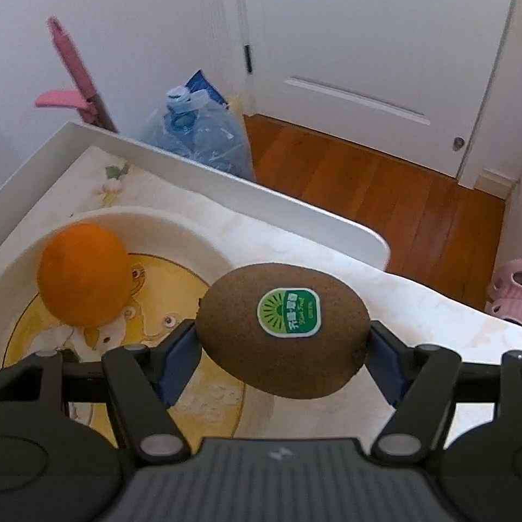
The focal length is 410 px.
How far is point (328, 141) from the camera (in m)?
1.384
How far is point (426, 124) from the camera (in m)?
1.141
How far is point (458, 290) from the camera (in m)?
1.052
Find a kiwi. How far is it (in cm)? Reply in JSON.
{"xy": [308, 352], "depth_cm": 11.6}
